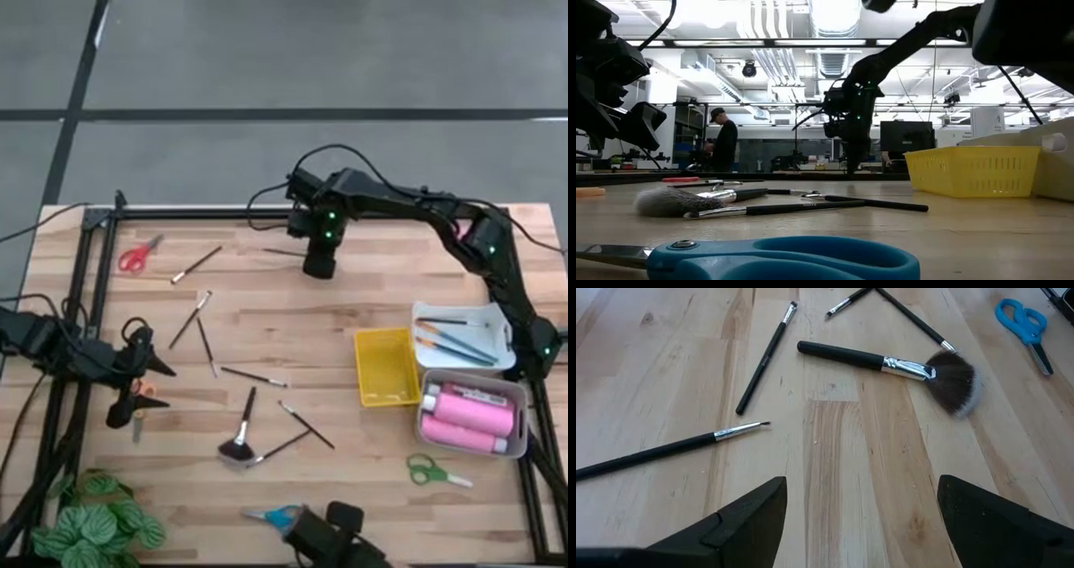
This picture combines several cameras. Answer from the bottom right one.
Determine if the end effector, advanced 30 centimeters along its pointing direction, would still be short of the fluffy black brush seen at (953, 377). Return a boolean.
False

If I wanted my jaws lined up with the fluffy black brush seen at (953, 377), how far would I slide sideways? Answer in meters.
That's 0.081 meters to the right.

